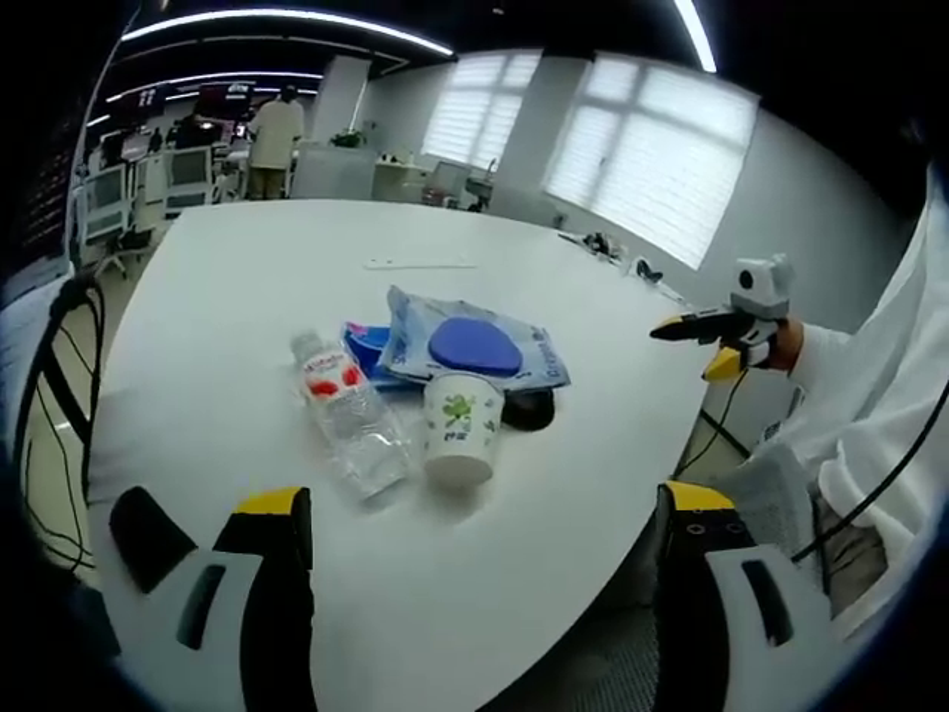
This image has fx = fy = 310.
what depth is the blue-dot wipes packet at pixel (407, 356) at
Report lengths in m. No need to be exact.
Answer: 0.31 m
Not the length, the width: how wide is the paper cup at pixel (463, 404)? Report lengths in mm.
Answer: 59 mm
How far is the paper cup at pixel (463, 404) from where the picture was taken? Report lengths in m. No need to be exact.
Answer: 0.25 m
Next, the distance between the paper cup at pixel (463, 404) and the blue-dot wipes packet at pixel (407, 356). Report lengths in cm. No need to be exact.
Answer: 9 cm
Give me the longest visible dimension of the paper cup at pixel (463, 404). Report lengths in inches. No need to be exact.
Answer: 4 in
